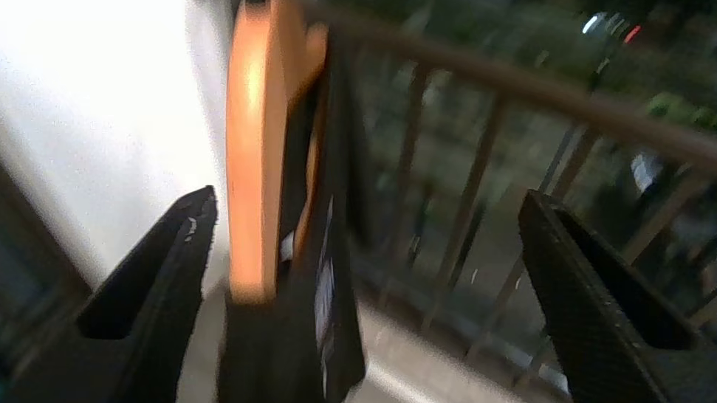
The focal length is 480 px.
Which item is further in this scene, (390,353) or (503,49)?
(390,353)

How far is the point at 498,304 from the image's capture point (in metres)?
1.087

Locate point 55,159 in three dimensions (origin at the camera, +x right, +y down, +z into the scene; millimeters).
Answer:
(-578, -82, 886)

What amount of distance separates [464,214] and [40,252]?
98.4 cm

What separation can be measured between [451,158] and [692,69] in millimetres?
363

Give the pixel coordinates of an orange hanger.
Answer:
(252, 150)

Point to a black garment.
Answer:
[286,349]

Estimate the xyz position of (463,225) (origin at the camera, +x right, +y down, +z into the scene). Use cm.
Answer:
(20.0, 4.6, 95.4)

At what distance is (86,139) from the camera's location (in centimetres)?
91.0

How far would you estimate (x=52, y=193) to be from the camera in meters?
0.967

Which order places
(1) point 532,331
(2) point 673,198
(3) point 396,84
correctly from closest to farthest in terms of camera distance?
(2) point 673,198
(3) point 396,84
(1) point 532,331

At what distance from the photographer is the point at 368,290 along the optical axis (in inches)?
51.94

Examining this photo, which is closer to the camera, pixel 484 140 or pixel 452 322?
pixel 484 140

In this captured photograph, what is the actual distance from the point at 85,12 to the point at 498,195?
2.470ft

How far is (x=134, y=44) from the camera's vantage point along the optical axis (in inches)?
34.13

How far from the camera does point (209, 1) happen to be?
0.930 m

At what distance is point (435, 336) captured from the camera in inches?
49.72

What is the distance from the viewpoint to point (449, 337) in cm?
124.7

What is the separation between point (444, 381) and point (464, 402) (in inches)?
2.68
